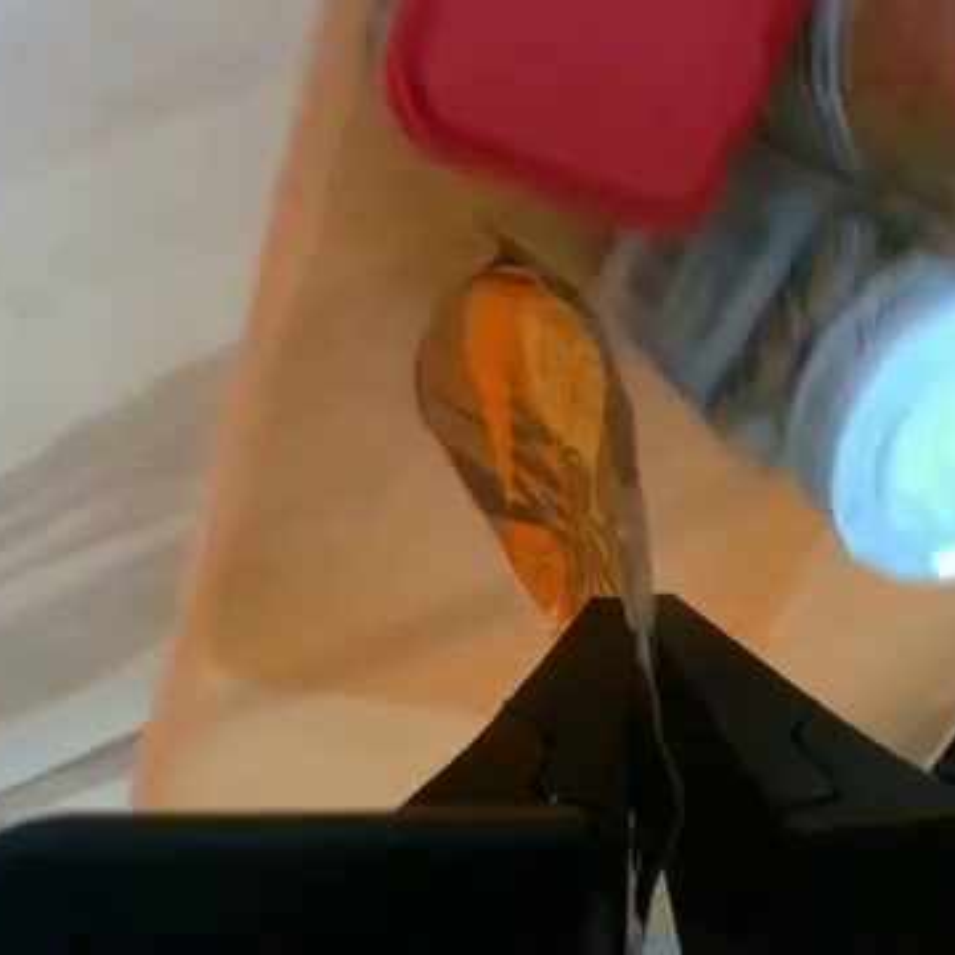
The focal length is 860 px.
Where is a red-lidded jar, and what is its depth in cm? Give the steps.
Pixel: (584, 96)
Opposite edges: (396, 118), (754, 118)
Span in the image = 754 - 396 = 358 px
Physical span: about 4.6 cm
Depth = focal length * physical span / span in the image = 860 * 4.6 / 358 = 11.1 cm
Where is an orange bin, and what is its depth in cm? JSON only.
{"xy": [306, 542], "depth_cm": 22.3}
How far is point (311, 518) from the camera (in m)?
0.220
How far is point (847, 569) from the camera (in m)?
0.276
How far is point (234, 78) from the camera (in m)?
0.168
